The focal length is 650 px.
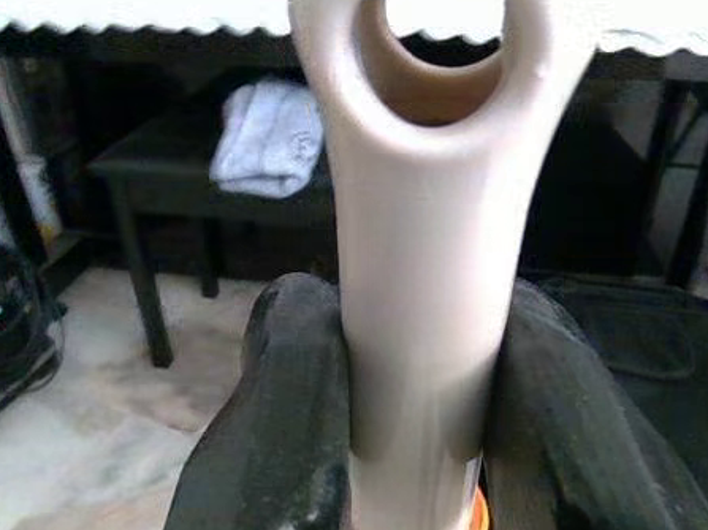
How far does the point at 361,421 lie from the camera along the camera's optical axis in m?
0.087

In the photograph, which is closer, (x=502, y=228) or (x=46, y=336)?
(x=502, y=228)

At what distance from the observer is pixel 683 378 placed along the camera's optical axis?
87.5 cm

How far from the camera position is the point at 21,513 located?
3.185ft

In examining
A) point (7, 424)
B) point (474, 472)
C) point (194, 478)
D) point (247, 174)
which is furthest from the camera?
point (7, 424)

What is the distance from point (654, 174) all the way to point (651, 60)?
0.338 meters

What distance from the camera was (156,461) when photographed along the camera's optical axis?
1049mm

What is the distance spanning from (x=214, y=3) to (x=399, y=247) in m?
0.937

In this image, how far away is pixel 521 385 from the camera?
7.4cm

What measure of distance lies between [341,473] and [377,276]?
0.021 metres

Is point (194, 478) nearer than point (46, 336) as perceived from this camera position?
Yes

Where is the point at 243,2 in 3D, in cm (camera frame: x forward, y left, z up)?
(89.9, 15.3, 36.5)

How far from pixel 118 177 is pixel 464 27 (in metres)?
0.567

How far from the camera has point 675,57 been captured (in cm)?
82.9

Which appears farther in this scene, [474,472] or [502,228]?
[474,472]

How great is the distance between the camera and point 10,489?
1.006 meters

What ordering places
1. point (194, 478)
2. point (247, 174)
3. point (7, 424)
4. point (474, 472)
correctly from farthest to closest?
point (7, 424) → point (247, 174) → point (474, 472) → point (194, 478)

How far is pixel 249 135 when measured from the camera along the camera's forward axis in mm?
944

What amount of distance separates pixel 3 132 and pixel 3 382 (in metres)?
0.475

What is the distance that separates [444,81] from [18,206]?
4.564ft

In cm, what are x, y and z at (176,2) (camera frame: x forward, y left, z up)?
(91.7, 25.0, 37.2)

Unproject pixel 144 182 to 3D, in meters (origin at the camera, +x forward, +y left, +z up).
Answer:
(1.001, 0.322, 0.128)

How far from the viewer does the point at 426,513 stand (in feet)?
0.310
